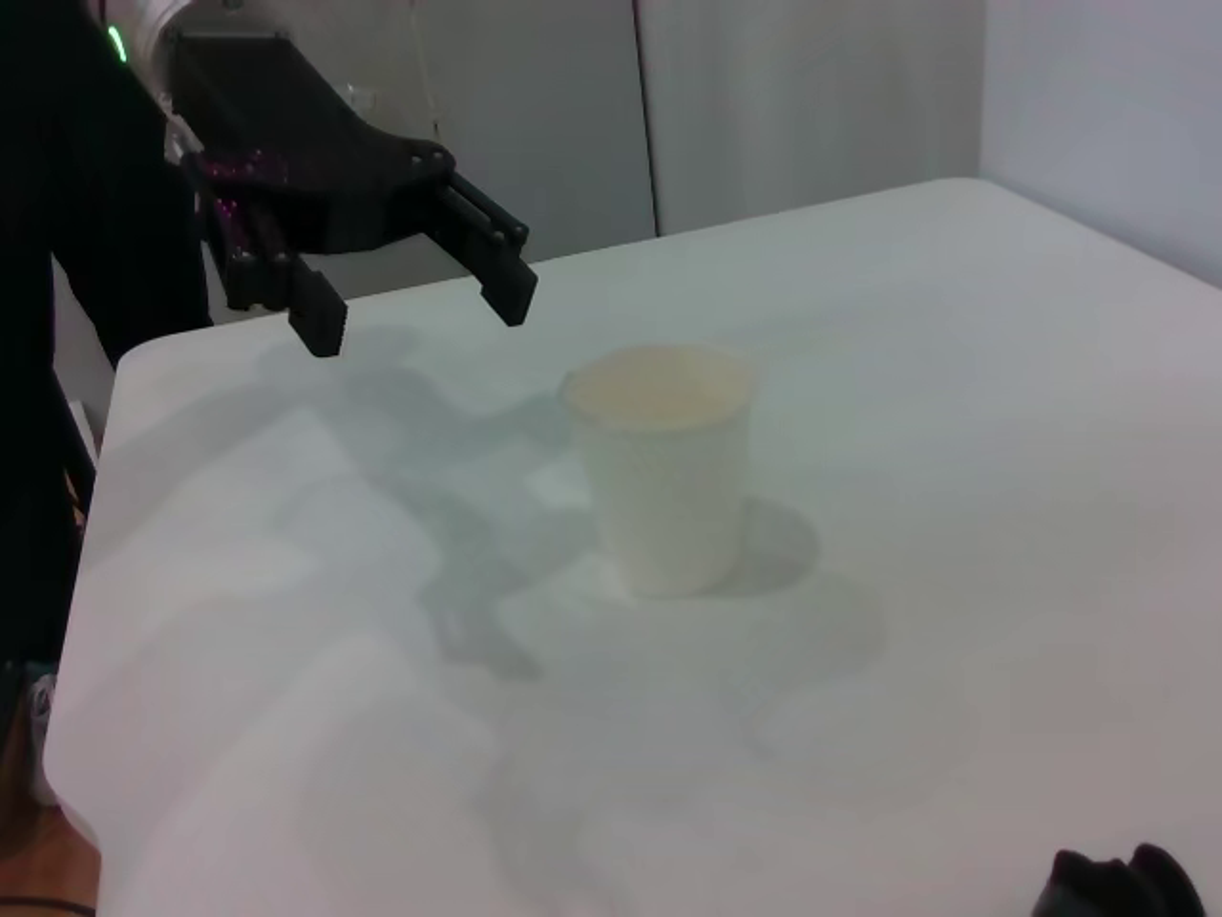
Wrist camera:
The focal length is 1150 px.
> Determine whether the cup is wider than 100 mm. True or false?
false
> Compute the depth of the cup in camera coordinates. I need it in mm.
412 mm
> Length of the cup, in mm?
100 mm
